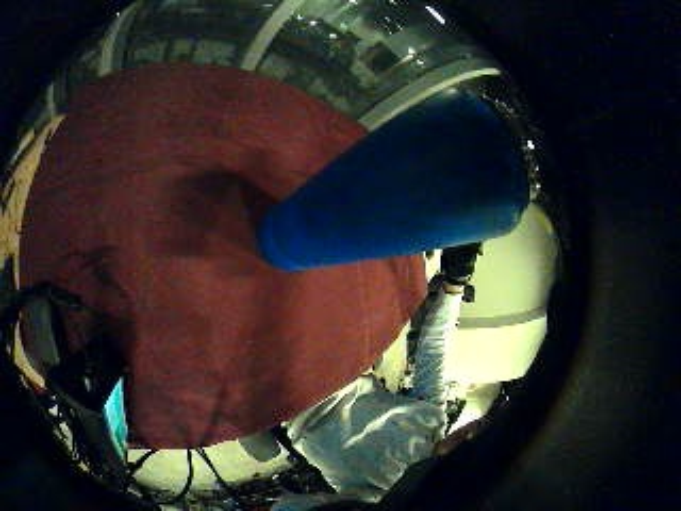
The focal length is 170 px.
**Question:** which of the surface at (188, 139) and the surface at (367, 175) does the camera see from farther away
**Answer:** surface at (188, 139)

**Question:** How far does the camera sit from the surface at (156, 301) in inches? Roughly is fine. Leave out the unit.
**Answer:** 5

**Question:** Compute the depth of the surface at (347, 354) in camera coordinates. I need it in inches. Roughly is fine. Leave out the unit.
**Answer:** 12

**Question:** Check if the surface at (203, 241) is closer to camera than the surface at (252, 260).
**Answer:** yes

**Question:** How far from the camera would you say the surface at (167, 271) is in inches? Roughly is fine. Leave out the unit.
**Answer:** 6

**Question:** Distance from the surface at (252, 260) to the surface at (347, 354) in inches? Roughly is fine. Leave out the unit.
**Answer:** 11

**Question:** Calculate the distance from the surface at (367, 175) to the surface at (203, 241). I need it in inches. Roughly is fine. Leave out the unit.
**Answer:** 7

